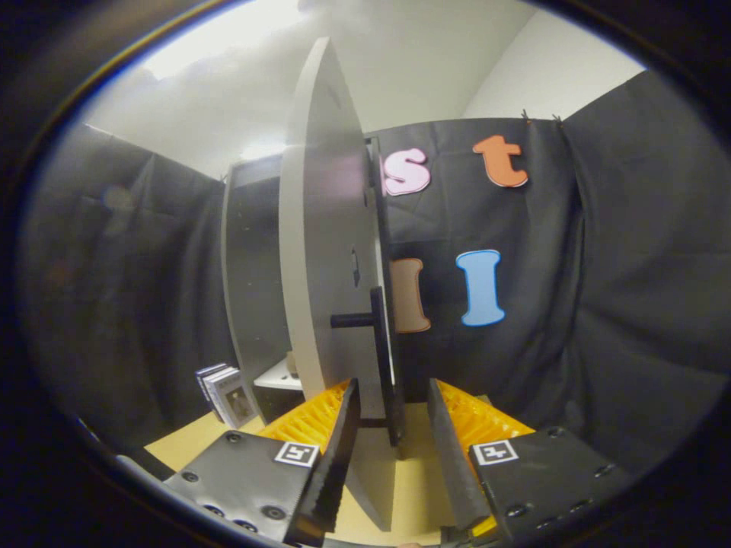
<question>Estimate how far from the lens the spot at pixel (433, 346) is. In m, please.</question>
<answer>0.869 m</answer>
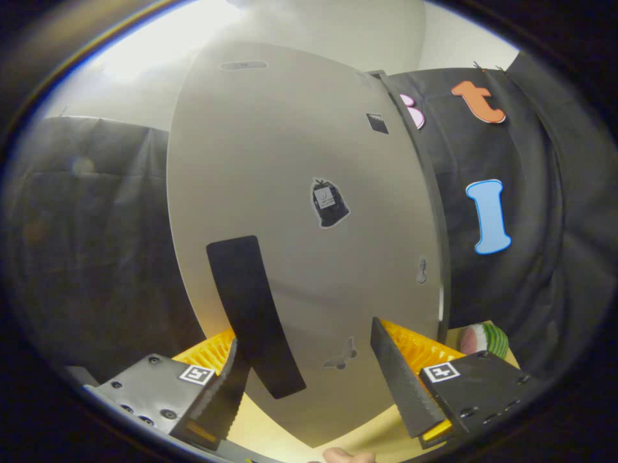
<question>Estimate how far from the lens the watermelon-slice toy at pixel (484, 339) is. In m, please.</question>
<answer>0.386 m</answer>
